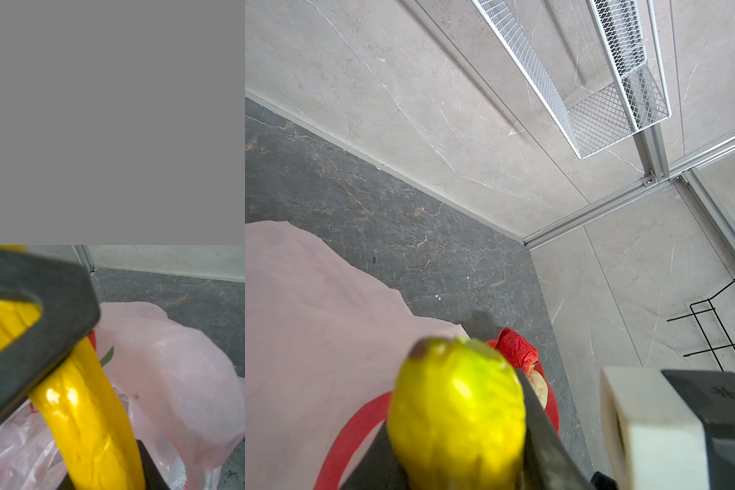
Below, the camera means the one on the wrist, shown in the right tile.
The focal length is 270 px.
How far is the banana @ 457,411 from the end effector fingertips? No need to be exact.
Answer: Roughly 0.04 metres
